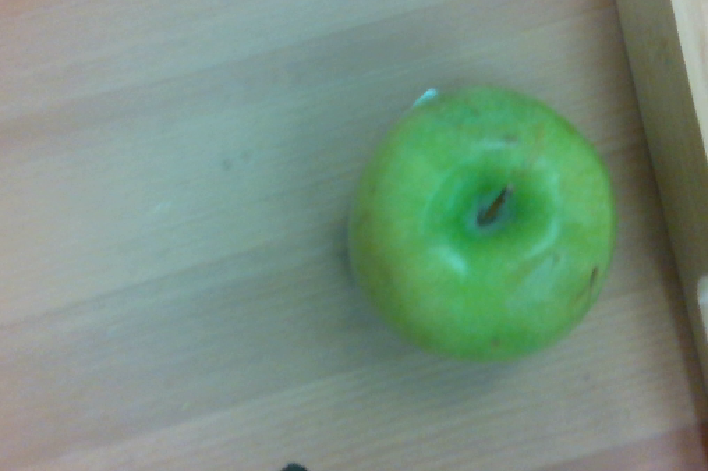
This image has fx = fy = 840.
If the camera panned left, would the apple's distance from the centre of the view grow?
A) yes B) no
A
If you cut the photo in half but wanted to keep the apple, which half would you keep, left or right?
A) left B) right
B
